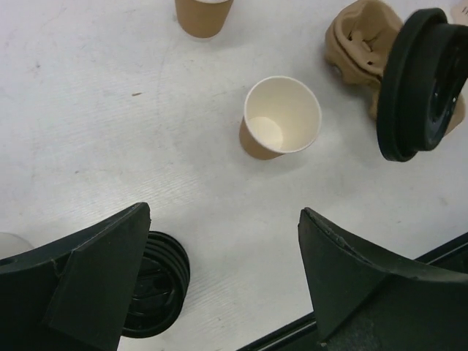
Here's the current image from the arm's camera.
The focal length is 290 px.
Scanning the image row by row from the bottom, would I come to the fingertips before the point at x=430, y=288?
no
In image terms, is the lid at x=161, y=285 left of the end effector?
yes
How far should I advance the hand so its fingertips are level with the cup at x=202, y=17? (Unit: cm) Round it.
29
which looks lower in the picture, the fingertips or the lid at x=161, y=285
the lid at x=161, y=285
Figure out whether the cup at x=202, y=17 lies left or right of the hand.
left
